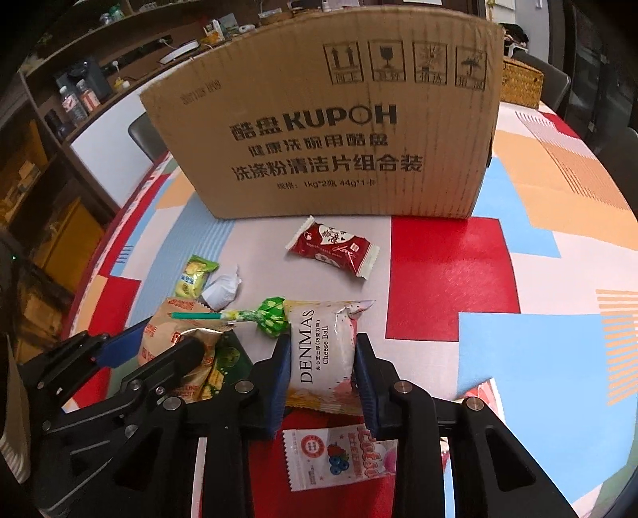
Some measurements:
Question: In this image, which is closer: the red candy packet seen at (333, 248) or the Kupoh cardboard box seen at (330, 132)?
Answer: It's the Kupoh cardboard box.

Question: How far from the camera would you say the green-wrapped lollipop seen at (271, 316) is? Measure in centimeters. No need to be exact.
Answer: Somewhere near 14cm.

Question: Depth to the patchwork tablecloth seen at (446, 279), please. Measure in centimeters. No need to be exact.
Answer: It's about 15cm away.

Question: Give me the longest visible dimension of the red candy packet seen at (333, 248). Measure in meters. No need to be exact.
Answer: Approximately 0.06m.

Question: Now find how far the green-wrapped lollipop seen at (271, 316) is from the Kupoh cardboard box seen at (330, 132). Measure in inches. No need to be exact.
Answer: Looks like 4in.

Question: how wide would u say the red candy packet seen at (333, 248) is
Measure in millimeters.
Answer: That'd be about 25mm.

